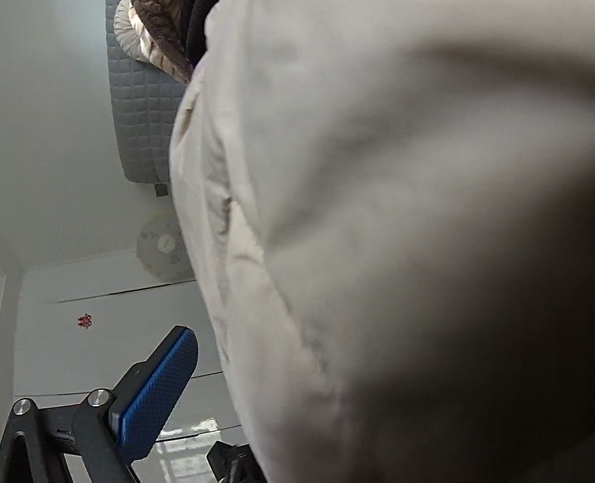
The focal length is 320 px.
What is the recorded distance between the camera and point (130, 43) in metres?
1.078

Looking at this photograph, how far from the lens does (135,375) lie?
0.268 feet

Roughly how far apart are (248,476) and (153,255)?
2.142 metres

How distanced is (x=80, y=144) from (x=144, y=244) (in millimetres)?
907

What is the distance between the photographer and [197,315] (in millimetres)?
2164

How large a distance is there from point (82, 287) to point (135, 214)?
29.00 inches

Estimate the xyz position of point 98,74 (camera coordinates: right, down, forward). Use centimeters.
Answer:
(-109.3, -87.0, 127.7)

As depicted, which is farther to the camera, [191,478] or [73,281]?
[73,281]

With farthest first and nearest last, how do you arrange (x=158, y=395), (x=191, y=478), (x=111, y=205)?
(x=111, y=205)
(x=191, y=478)
(x=158, y=395)

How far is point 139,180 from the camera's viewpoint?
1824 mm

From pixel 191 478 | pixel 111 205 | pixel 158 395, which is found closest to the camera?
pixel 158 395

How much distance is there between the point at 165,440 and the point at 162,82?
6.900ft

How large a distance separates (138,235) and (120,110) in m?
1.023

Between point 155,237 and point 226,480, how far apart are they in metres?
2.123

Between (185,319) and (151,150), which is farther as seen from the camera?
(185,319)

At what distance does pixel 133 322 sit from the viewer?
200.9cm

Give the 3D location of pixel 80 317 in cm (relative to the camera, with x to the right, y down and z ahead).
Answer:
(-161.8, 56.0, 189.1)

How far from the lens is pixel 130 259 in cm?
227.7

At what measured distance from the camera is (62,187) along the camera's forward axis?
1629mm

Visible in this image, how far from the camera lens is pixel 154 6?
25.2 centimetres

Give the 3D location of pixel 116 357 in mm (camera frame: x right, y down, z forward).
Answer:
(-1254, 786, 1818)

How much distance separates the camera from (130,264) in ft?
7.401

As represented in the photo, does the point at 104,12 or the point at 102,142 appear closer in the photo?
the point at 104,12
